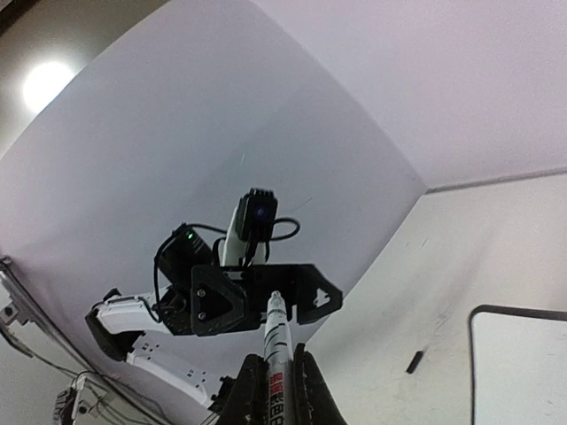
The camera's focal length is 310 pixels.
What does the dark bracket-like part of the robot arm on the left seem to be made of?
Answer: Black plastic or painted metal
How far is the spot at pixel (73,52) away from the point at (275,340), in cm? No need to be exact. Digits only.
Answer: 137
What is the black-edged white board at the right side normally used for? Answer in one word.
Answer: Writing
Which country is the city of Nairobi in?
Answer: Kenya
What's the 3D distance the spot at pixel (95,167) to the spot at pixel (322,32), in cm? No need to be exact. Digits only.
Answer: 69
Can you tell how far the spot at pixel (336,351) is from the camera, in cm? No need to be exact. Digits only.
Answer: 64
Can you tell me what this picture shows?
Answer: A tilted view of a white table against pale walls, with a black and white robot arm on the left, a small dark object on the table and a white panel with a dark edge on the right.
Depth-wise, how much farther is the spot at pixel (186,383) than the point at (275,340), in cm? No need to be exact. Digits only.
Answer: 41
